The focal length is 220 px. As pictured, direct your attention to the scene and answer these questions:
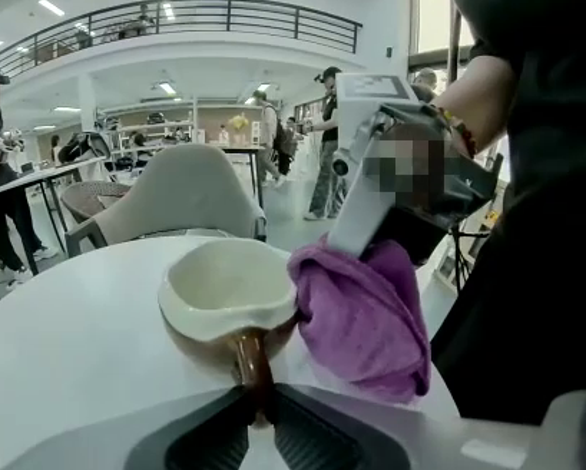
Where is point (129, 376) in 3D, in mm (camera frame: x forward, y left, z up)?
(99, 108, -92)

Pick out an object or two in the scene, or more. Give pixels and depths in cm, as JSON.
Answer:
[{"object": "light shell chair", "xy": [185, 192], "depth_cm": 69.1}, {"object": "cloth", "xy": [363, 314], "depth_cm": 11.7}]

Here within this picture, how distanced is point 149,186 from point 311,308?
28.34 inches

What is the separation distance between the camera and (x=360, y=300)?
12.0cm

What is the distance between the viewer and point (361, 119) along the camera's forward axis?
0.163 metres

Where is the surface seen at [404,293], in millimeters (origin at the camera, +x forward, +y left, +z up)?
(123, -68, -32)

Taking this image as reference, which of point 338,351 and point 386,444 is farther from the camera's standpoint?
point 338,351

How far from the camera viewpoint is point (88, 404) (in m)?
0.070

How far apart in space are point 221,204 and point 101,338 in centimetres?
66.6

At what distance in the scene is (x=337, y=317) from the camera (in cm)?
11.4

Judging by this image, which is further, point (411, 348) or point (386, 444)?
point (411, 348)

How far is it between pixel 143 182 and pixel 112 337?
2.117ft

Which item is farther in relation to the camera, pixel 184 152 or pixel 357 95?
pixel 184 152

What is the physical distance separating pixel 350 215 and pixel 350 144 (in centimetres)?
8.4

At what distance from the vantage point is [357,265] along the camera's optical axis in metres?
0.125

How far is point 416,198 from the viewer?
125mm

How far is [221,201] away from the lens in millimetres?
743

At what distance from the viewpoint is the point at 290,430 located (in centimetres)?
7.3
